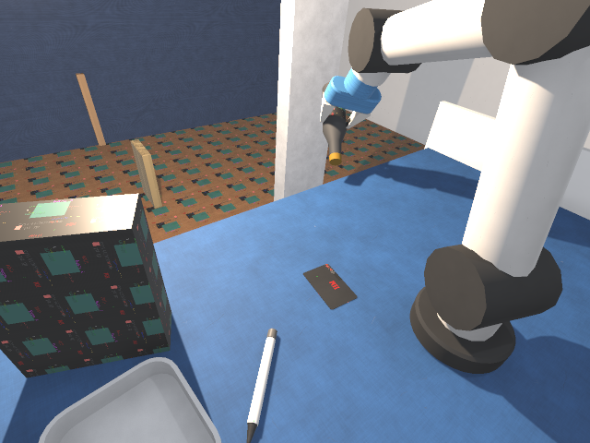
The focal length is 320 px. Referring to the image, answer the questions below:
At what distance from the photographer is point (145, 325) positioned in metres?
0.381

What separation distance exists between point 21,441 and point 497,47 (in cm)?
62.2

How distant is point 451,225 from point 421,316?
313mm

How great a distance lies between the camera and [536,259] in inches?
14.30

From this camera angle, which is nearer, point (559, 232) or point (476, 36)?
point (476, 36)

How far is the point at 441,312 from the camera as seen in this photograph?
0.422m

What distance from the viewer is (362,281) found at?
0.547m

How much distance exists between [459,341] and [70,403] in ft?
1.590

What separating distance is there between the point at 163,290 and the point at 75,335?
0.104m

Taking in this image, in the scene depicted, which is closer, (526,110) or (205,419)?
(526,110)

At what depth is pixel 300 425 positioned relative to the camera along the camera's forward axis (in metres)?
0.365

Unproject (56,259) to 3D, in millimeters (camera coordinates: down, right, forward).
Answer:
(35, -221, 295)

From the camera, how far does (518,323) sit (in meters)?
0.499

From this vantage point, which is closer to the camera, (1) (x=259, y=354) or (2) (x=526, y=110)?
(2) (x=526, y=110)

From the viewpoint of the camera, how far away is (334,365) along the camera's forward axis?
1.392ft

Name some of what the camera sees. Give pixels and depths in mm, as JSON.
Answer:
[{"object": "marker", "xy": [261, 385], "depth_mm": 384}, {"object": "card", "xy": [330, 286], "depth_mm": 531}, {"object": "box", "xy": [79, 284], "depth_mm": 319}]

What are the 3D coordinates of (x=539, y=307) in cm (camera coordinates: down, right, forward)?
(10.3, 29.3, 38.1)

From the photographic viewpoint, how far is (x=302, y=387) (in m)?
0.399
